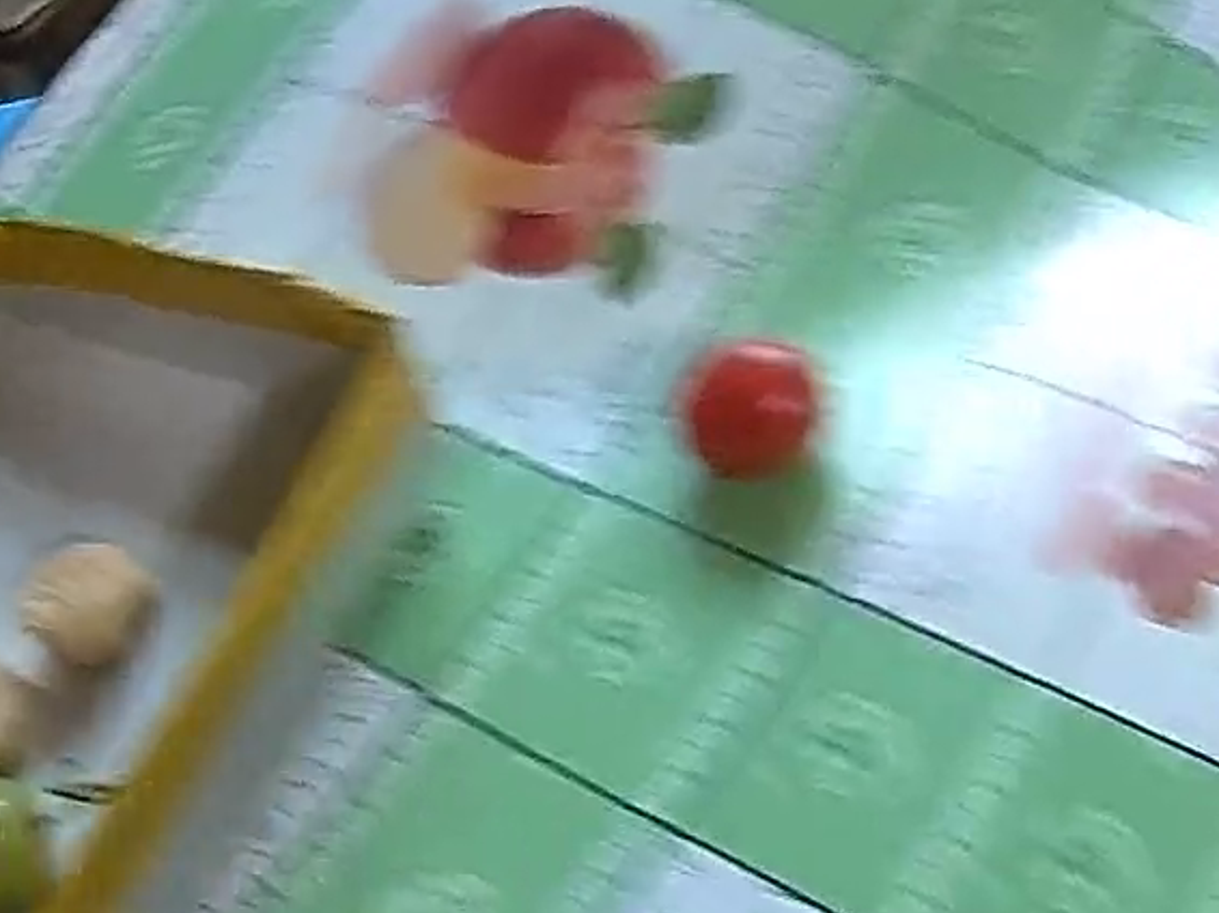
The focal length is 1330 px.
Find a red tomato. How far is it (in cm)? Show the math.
Position in the image: (752, 395)
Opposite edges: (681, 410), (817, 410)
Size in pixels = 817 - 681 = 136 px
Physical size: about 2.7 cm
Depth = focal length * physical size / size in pixels = 1330 * 2.7 / 136 = 26.4 cm
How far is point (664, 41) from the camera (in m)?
0.32
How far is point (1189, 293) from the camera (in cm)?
27.2
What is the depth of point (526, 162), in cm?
31.6
